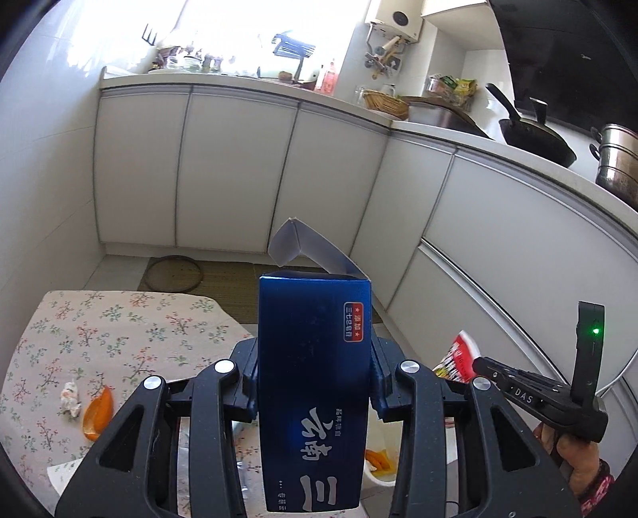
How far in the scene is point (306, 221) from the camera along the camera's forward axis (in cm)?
103.8

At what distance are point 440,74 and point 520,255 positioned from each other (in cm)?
119.9

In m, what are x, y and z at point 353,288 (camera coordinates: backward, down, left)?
(-0.085, 0.010, -0.012)

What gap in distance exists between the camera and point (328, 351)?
0.260 feet

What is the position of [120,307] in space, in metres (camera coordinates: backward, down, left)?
(-0.360, 0.092, 0.389)

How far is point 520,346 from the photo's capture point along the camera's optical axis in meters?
0.398

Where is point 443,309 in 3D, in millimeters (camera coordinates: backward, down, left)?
(-650, 144, -366)

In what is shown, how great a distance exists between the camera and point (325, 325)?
0.265 feet

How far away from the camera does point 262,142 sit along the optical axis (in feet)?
2.649

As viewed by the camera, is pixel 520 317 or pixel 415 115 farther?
pixel 415 115

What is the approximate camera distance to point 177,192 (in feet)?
2.615

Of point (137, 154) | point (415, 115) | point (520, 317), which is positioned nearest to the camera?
point (520, 317)

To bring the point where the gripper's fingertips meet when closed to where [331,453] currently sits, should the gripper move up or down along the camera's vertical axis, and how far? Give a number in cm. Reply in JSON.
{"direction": "down", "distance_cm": 3.8}

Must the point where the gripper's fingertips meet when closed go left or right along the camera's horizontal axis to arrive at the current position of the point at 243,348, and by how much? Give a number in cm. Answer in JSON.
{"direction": "left", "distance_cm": 3.0}

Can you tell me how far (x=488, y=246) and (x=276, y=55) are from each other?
1.234 meters

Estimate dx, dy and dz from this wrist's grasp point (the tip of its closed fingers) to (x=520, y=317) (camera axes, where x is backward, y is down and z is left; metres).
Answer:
(-0.285, 0.097, -0.465)

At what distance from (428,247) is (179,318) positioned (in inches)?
27.85

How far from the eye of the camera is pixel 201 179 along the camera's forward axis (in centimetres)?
80.5

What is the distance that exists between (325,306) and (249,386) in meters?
0.037

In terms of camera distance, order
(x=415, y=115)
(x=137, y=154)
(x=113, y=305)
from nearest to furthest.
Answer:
(x=113, y=305) → (x=137, y=154) → (x=415, y=115)

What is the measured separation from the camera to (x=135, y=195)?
2.416ft

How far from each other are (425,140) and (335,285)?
85.9 cm

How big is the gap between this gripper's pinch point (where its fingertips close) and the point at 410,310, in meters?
0.735

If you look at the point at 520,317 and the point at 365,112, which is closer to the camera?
the point at 520,317

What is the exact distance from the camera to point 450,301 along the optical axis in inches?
24.81

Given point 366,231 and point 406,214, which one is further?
point 366,231

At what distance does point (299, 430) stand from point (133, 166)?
1.002 meters
